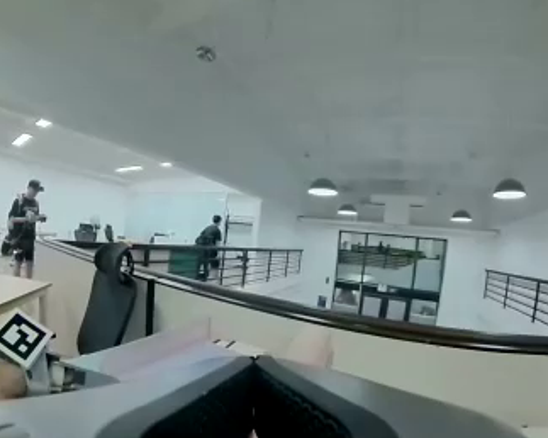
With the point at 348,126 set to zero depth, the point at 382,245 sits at 1.65 m.
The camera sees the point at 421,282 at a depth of 5.81 m.
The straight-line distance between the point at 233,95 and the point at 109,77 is 2.09 m.
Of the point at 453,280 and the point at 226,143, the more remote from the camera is the point at 453,280.
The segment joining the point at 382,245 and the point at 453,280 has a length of 2.01 m.
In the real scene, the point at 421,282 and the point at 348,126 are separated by 4.17 m, point to point.
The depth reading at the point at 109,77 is 2.34 m.
